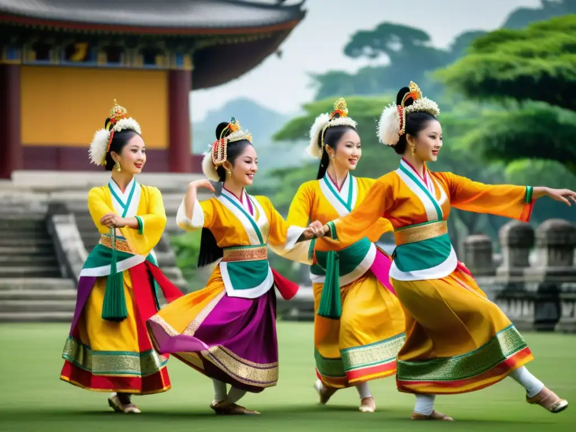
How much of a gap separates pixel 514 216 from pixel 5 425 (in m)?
3.09

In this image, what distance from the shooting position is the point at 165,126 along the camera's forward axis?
51594 mm

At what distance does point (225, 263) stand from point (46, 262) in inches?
986

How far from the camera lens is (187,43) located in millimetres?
50937

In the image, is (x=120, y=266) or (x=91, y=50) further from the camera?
(x=91, y=50)

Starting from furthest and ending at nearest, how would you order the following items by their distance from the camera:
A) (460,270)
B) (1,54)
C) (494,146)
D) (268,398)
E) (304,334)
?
(1,54) > (494,146) > (304,334) > (268,398) > (460,270)

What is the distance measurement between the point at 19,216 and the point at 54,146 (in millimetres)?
7142

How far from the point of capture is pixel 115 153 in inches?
572

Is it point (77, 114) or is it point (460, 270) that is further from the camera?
point (77, 114)

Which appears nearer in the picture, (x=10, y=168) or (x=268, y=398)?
(x=268, y=398)

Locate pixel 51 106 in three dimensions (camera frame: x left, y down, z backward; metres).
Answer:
(5.34, -2.48, -50.16)

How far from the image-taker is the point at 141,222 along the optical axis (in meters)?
13.8

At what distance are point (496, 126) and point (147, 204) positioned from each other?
22.5 metres

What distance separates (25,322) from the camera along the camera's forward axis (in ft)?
111

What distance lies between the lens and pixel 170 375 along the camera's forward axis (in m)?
18.6

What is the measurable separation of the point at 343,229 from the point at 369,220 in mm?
197

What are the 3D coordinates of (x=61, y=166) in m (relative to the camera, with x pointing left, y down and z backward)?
(5.07, -1.11, -49.69)

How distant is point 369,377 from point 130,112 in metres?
37.7

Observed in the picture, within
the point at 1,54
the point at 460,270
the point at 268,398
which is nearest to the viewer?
the point at 460,270

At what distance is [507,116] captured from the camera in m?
36.7

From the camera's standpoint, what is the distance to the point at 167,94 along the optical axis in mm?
51594

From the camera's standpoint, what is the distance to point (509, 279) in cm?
3164

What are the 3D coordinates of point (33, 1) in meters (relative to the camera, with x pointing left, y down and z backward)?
(5.61, -4.72, -49.00)
